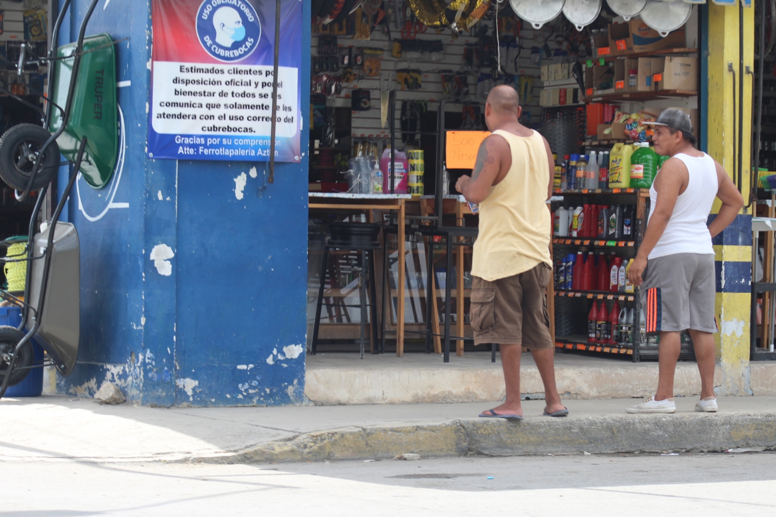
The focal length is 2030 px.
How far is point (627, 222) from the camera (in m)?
18.58
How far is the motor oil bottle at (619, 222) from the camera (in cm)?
1867.2
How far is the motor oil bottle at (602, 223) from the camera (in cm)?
1895.3
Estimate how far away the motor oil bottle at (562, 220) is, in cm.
1954.7
